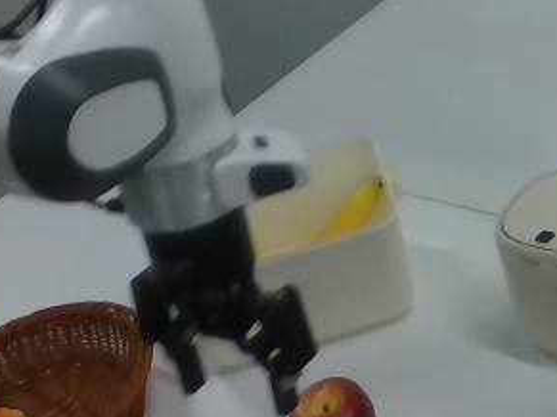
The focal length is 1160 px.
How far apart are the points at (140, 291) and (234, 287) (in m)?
0.095
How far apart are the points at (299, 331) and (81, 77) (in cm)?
25.2
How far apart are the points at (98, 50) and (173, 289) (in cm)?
19.4
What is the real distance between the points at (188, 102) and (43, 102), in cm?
11.1
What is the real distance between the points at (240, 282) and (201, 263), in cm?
3.4
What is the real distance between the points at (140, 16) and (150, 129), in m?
0.071
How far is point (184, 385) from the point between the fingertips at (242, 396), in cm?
4.8
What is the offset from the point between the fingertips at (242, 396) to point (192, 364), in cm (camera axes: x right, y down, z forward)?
-4.1, -2.3, 1.4
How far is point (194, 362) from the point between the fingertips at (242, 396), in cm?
4.9
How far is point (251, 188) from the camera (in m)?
0.791
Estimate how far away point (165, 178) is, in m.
0.763
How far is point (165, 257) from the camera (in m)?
0.801
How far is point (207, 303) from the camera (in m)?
0.841
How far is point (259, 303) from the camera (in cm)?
82.3
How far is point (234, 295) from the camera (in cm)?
82.3
